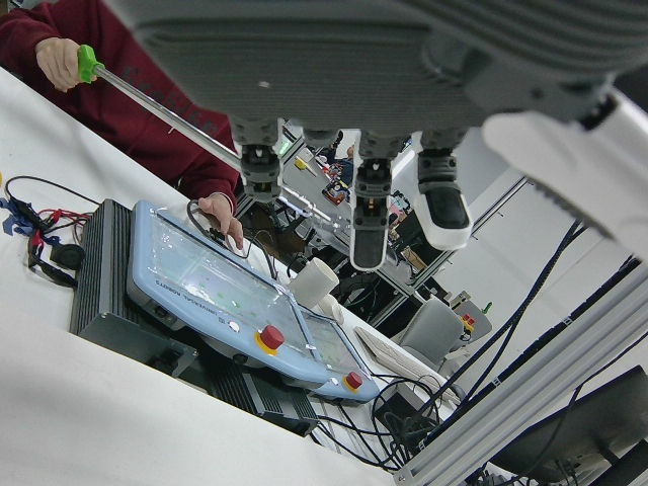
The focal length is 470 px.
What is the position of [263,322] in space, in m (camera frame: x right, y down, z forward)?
(-0.081, 0.107, 0.614)

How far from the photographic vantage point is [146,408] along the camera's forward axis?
1.200 ft

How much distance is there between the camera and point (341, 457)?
0.530m

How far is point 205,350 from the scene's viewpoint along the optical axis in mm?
603

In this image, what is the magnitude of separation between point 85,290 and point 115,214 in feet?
0.469

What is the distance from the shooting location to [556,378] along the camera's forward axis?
53.7 centimetres

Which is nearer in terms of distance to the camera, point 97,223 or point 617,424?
point 97,223

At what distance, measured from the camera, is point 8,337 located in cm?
32.1

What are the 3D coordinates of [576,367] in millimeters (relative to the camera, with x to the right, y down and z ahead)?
(287, 144, 535)

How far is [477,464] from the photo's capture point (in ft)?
1.862

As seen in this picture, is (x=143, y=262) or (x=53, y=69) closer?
(x=143, y=262)

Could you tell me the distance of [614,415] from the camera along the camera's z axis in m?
0.877

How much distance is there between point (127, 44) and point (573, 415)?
1.152m

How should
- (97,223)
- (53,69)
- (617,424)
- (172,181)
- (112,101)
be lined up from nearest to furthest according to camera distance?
(97,223)
(53,69)
(617,424)
(112,101)
(172,181)

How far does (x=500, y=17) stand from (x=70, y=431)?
337 mm

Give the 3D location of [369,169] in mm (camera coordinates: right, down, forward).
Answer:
(19, -31, 202)

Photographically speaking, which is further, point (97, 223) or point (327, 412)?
point (327, 412)

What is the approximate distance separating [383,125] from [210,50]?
0.050m

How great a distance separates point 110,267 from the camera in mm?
514

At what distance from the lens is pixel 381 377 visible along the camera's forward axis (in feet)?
3.478

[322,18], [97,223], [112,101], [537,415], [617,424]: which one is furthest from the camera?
[112,101]

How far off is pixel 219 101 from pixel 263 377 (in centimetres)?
50.6

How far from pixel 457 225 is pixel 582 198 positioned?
77mm
